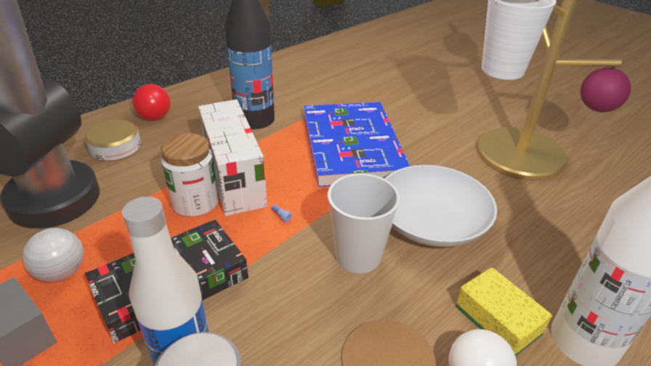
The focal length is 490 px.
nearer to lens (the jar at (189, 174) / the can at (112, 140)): The jar
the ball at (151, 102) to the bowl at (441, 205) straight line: 53.8cm
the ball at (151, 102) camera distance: 88.4cm
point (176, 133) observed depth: 89.4cm
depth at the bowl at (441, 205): 74.4cm
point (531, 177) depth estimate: 79.9cm
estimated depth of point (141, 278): 41.2cm
